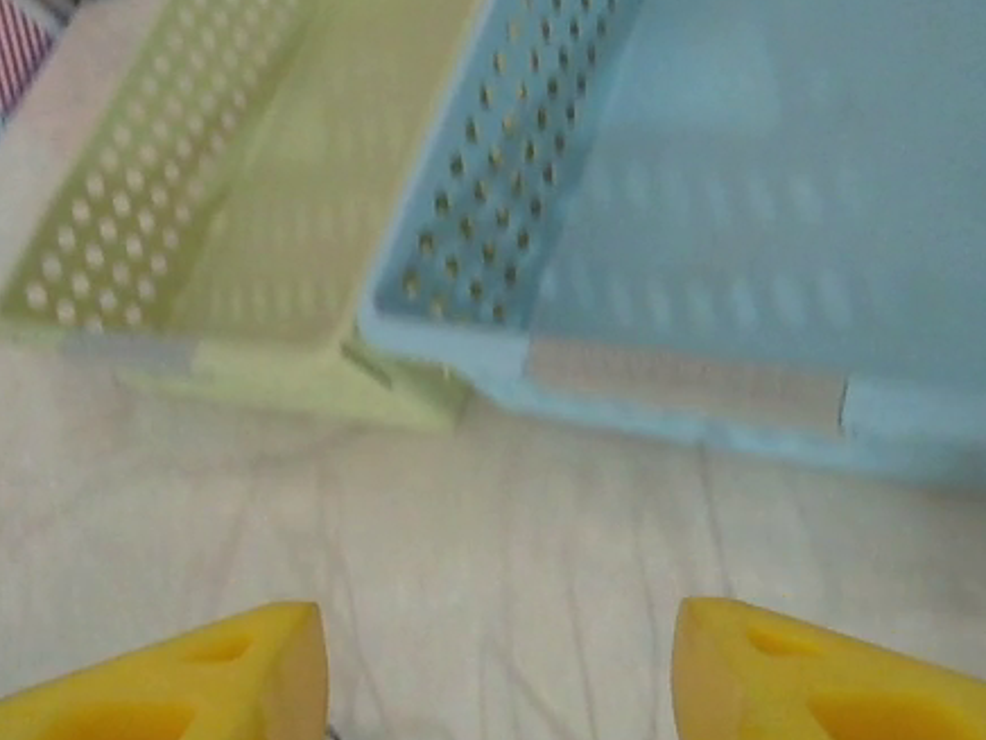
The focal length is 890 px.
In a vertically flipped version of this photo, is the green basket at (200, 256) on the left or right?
Left
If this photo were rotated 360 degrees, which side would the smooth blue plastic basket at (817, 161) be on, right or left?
Right
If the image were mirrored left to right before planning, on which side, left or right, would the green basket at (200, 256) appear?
Right
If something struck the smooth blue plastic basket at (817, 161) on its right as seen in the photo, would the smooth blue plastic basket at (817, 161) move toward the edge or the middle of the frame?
The middle
